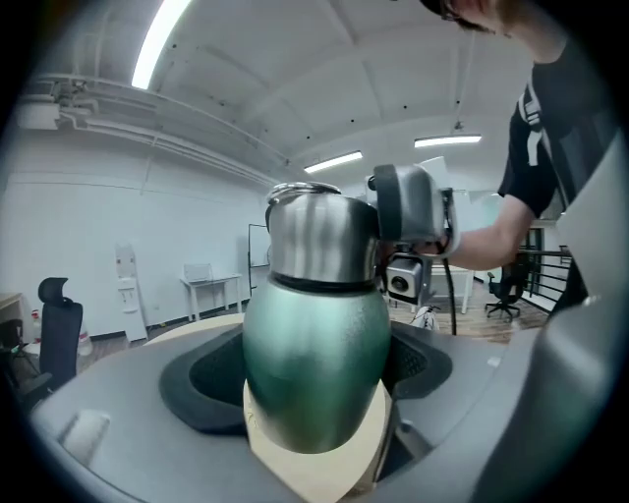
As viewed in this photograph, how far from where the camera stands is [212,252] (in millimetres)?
2391

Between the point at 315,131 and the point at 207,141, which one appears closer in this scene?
the point at 207,141

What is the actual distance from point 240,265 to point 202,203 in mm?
1413

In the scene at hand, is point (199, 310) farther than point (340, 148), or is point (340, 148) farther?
point (340, 148)

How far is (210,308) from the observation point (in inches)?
90.29

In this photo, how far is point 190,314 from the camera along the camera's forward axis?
1939mm

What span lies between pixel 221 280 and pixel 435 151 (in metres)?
5.36

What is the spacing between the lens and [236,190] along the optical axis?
2794 millimetres

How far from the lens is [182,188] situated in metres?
1.85

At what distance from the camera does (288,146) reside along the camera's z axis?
3.17 metres

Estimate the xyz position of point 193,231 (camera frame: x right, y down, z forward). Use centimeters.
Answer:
(-202.3, -32.0, 207.0)

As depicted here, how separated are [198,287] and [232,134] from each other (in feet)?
9.45

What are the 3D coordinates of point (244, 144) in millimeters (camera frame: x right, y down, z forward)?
(-1456, -2208, 2540)

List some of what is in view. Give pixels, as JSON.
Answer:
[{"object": "bottle", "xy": [314, 334]}]

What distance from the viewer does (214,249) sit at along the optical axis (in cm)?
242.3

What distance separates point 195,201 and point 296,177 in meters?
2.84

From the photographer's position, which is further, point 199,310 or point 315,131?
point 315,131

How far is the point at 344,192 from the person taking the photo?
12.376 feet
